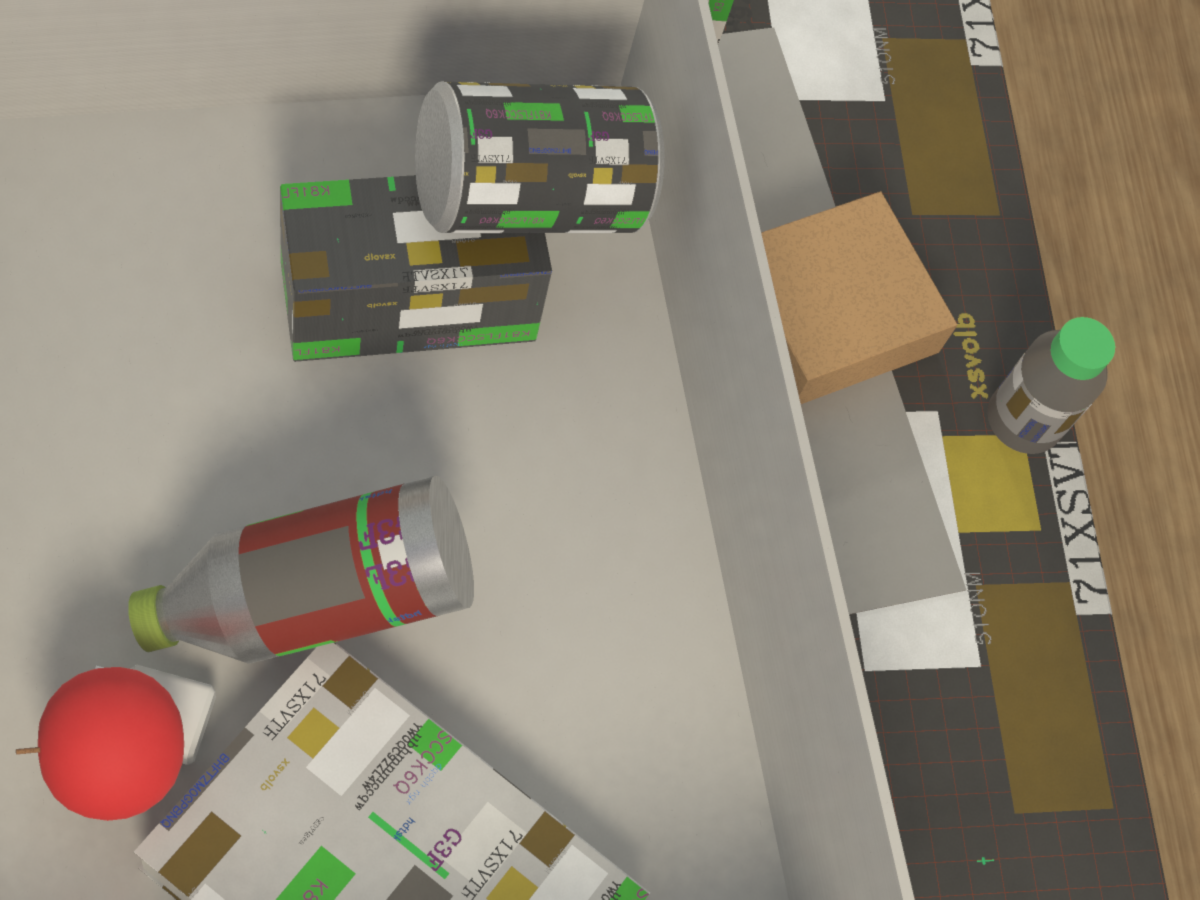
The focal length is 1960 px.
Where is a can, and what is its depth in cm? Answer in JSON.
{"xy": [538, 158], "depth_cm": 94.7}
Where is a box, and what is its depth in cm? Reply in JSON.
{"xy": [400, 274], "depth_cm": 98.3}
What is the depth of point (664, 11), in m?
1.030
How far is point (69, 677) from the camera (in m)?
0.950
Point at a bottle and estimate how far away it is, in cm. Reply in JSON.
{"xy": [315, 577], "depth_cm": 89.5}
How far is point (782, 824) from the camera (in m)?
0.957
